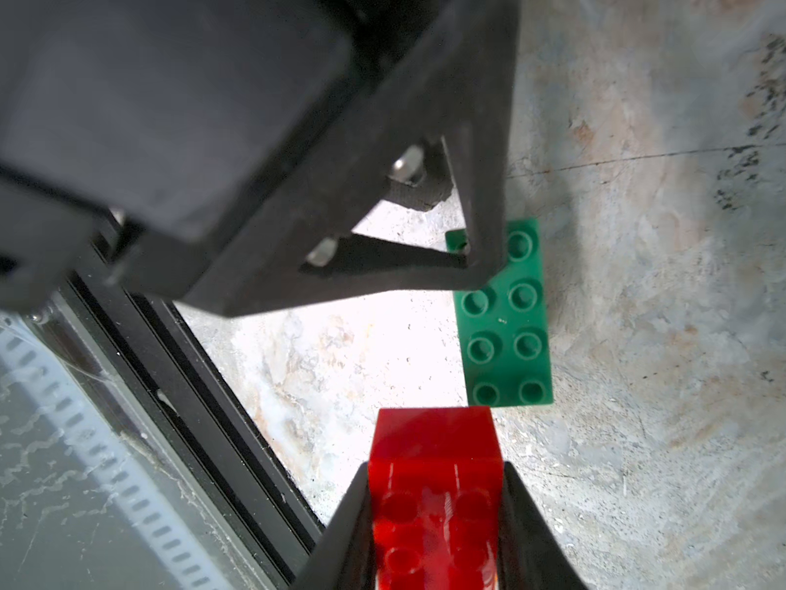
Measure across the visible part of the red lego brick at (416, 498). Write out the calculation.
Real span ≈ 3.0 cm
Endpoints: (371, 498), (500, 498)
Span in the image = 500 - 371 = 129 px
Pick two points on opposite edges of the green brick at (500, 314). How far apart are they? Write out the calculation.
Real span ≈ 3.1 cm
Endpoints: (457, 319), (545, 310)
Span in the image = √((545 - 457)² + (319 - 310)²) = 88 px
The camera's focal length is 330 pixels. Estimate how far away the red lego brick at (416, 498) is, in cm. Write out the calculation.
Depth = focal length · real span / span in the image = 330 · 3.0 / 129 = 7.7 cm
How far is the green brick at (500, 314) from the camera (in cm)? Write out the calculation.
Depth = focal length · real span / span in the image = 330 · 3.1 / 88 = 11.6 cm
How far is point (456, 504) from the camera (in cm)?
7.7
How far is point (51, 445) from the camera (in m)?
0.220
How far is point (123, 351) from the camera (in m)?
0.197
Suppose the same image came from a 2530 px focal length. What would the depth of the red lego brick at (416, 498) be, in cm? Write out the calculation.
Depth = focal length · real span / span in the image = 2530 · 3.0 / 129 = 58.8 cm
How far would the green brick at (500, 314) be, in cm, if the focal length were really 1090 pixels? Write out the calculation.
Depth = focal length · real span / span in the image = 1090 · 3.1 / 88 = 38.4 cm
